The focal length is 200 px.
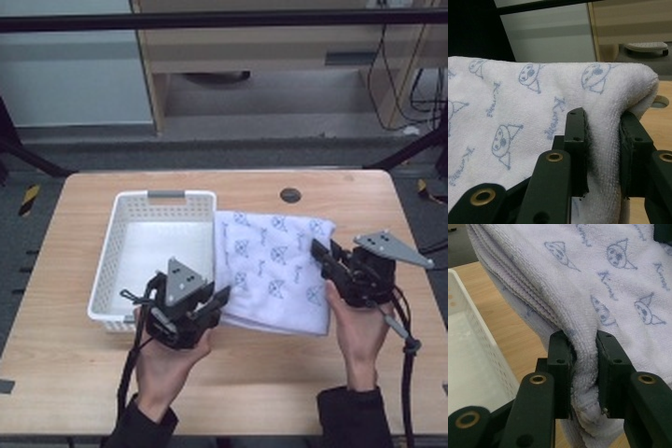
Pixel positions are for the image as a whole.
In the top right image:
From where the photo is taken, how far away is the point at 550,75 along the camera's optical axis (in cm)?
12.8

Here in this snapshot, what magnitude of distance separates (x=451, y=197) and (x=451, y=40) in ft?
3.921

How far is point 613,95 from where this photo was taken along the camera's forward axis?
9.0 cm

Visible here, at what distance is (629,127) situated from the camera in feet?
0.267

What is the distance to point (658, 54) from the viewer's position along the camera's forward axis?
172.3 cm

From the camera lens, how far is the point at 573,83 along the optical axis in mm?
109

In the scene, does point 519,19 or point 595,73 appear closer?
point 595,73

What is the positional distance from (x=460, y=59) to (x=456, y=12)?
1.135m

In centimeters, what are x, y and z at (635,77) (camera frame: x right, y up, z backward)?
(3.6, 1.6, -9.3)

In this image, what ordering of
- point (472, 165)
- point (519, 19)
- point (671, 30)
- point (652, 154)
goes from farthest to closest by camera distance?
1. point (519, 19)
2. point (671, 30)
3. point (472, 165)
4. point (652, 154)

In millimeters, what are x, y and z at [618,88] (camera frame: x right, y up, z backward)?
(27, 11, -91)

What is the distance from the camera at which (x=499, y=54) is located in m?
1.342

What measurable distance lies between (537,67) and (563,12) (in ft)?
4.582

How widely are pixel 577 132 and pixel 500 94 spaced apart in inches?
3.04

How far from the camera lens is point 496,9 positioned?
1272mm

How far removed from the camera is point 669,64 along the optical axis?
155.0 centimetres

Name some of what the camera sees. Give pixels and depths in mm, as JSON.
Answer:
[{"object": "cloth", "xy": [603, 135], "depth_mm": 86}]

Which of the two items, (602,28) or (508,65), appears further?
(602,28)
